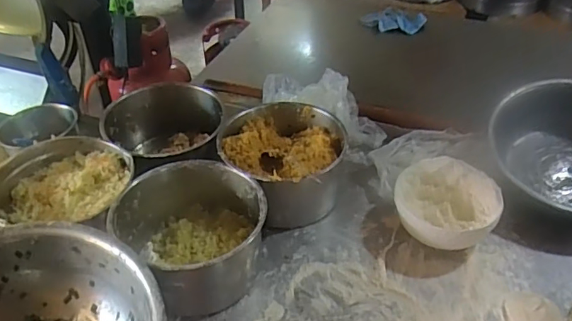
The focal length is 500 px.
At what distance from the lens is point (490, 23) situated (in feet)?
7.500

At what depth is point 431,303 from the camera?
0.709 metres

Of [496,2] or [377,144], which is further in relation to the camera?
[496,2]

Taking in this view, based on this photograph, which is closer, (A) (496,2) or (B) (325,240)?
(B) (325,240)

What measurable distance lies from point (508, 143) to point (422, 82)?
1687mm

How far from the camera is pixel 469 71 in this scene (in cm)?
239.9

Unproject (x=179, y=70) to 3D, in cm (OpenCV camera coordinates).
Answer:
(-38.3, -32.2, 177.7)

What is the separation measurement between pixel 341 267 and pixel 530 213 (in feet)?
1.210

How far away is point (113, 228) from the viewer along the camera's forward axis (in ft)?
2.225

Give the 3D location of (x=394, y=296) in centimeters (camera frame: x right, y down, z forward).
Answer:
(15.6, 19.7, 71.7)

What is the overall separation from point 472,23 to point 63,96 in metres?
1.935

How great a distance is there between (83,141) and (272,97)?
0.369 metres

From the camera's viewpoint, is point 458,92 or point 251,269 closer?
point 251,269

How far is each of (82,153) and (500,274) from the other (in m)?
0.691

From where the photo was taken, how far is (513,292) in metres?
0.708

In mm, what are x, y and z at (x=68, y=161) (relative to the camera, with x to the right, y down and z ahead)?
(-363, 2, 827)

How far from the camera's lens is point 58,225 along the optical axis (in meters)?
0.658

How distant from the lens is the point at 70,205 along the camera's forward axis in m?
0.737

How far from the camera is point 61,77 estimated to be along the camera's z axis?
108.8 centimetres

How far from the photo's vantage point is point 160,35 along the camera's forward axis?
1732 mm

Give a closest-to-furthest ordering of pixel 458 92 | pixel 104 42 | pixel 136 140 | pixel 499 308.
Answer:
1. pixel 499 308
2. pixel 136 140
3. pixel 104 42
4. pixel 458 92

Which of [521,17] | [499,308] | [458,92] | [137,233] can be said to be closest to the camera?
[499,308]

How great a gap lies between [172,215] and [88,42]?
3.988 feet
